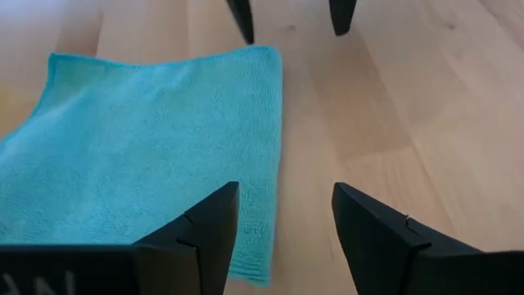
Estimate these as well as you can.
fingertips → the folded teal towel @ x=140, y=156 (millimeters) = 136
